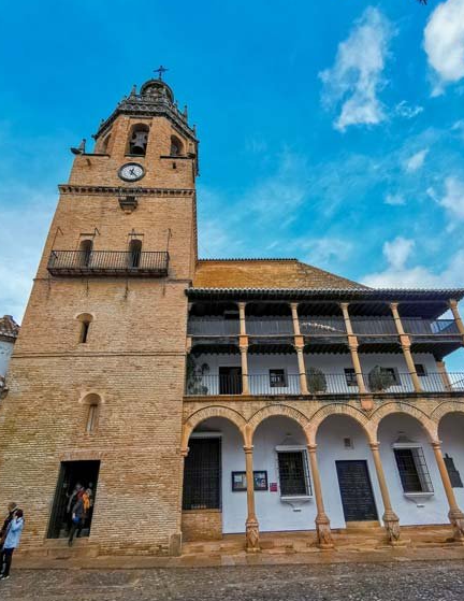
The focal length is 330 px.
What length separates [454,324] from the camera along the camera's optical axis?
544 inches

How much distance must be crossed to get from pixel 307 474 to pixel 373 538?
106 inches

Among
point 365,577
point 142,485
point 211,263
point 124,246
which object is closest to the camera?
point 365,577

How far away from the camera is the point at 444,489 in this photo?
40.2 ft

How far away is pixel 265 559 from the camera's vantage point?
8.30m

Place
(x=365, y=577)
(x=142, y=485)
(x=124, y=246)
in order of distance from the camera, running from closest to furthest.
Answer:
(x=365, y=577) → (x=142, y=485) → (x=124, y=246)

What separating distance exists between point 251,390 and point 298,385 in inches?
77.0

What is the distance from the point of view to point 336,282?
57.6 feet

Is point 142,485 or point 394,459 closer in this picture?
point 142,485

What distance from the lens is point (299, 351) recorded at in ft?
41.5

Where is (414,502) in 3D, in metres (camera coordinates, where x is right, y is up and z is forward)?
(6.78, -7.55, 12.02)

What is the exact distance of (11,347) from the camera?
41.2 ft

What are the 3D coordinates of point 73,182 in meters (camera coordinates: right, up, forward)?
(-7.96, 5.89, 16.46)

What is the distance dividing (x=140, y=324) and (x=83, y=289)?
2956mm

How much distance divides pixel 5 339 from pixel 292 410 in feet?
37.1

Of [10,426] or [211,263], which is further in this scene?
[211,263]

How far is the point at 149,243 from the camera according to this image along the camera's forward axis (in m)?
15.0

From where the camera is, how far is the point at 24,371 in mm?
11257

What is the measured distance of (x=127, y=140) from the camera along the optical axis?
18.7 metres

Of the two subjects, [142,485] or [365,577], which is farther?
[142,485]

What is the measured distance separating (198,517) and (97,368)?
20.5 ft

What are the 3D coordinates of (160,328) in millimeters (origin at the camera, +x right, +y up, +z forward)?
(-2808, -1107, 12626)

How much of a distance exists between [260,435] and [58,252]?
1146 centimetres
